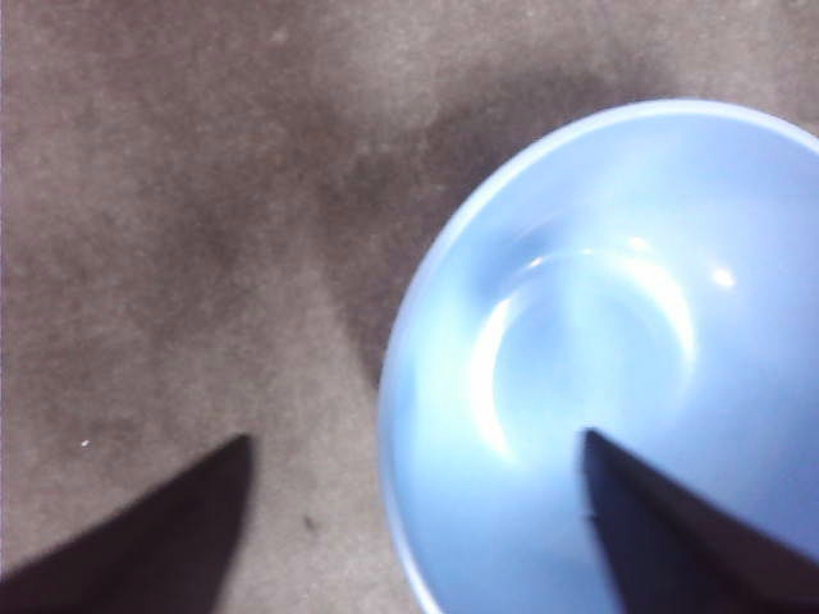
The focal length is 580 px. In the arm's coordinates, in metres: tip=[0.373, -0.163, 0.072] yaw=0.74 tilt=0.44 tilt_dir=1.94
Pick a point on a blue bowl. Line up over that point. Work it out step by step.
Blue bowl: at (614, 347)
Going straight down, the gripper lands at: (419, 442)
Gap right in the image ≈ 0.062 m
Gap up in the image ≈ 0.021 m
Image right, in the arm's axes = (cos(yaw), sin(yaw)) = (cos(0.74), sin(0.74)) = (0.738, 0.674)
Image up, in the arm's axes = (-sin(yaw), cos(yaw)) = (-0.674, 0.738)
Move = gap right × image right + gap up × image up = 0.062 × (0.738, 0.674) + 0.021 × (-0.674, 0.738) = (0.032, 0.057) m
Goal = tip + move = (0.373, -0.163) + (0.032, 0.057) = (0.405, -0.106) m
Length of the move = √(0.032² + 0.057²) = 0.065 m
Lined up to begin with (within 0.02 m)? 0.065 ≥ 0.02, so no
